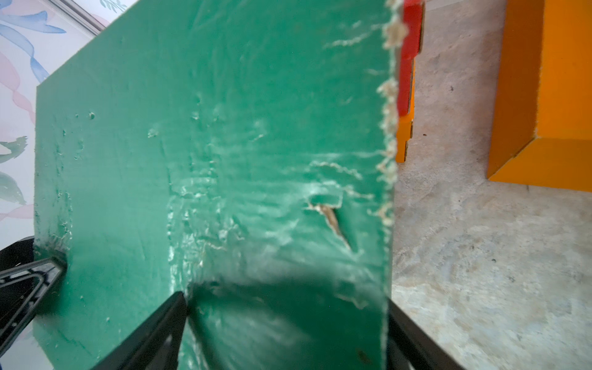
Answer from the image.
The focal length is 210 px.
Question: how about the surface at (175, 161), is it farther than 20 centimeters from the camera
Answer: no

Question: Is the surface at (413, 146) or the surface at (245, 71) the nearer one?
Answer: the surface at (245, 71)

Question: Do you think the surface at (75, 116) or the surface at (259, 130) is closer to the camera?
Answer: the surface at (259, 130)

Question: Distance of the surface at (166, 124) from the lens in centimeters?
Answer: 9.9 centimeters

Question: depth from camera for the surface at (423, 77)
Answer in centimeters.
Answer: 34.4 centimeters

